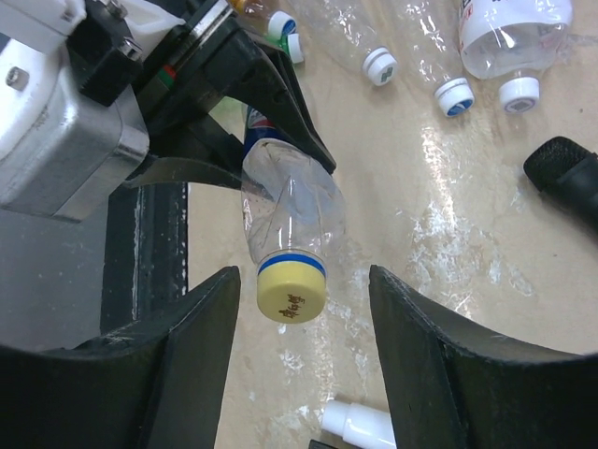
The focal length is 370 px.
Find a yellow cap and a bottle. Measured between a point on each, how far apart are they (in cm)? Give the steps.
Yellow cap: pixel (291, 282), depth ~ 14.8 cm
Bottle: pixel (511, 39), depth ~ 30.8 cm
Offset in the image plane ~ 25.6 cm
Depth offset = 30.8 - 14.8 = 16.0 cm
Straight-line distance = sqrt(offset in the image plane**2 + depth offset**2) = sqrt(25.6**2 + 16.0**2) = 30.2 cm
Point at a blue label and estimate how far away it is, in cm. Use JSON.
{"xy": [260, 128], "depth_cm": 21.9}
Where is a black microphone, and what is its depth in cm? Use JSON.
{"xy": [562, 168], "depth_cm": 28.6}
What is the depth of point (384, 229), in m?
0.359
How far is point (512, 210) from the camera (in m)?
0.329
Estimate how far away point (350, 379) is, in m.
0.335
